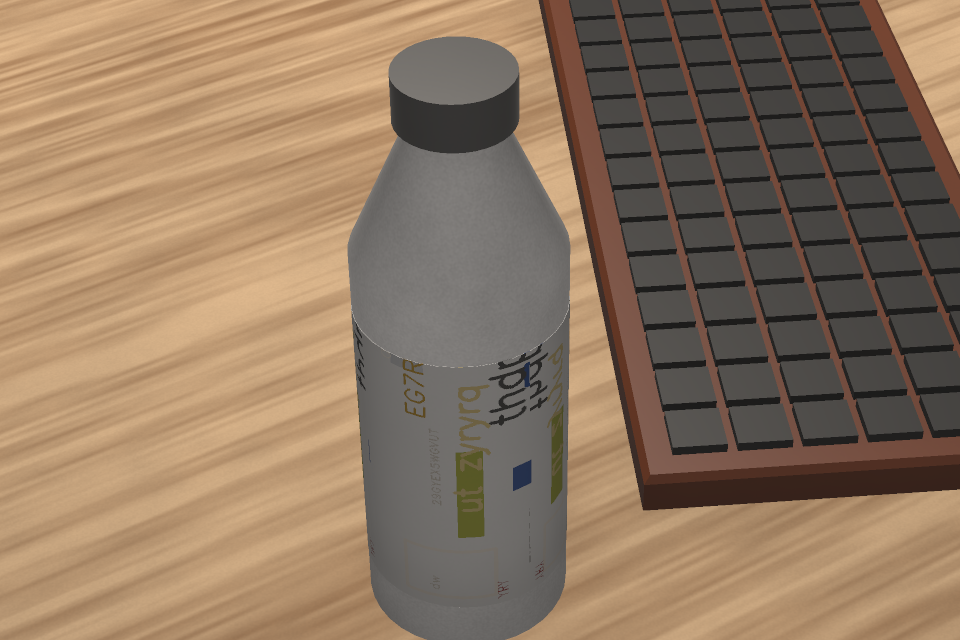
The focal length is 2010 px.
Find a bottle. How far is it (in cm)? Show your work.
Position in the image: (461, 355)
Opposite edges: (353, 338), (568, 338)
Apparent size = 568 - 353 = 215 px
Physical size ≈ 5.3 cm
Depth = focal length × physical size / apparent size = 2010 × 5.3 / 215 = 49.5 cm
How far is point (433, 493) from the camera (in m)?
0.506
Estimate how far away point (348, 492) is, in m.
0.587
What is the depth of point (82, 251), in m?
0.683
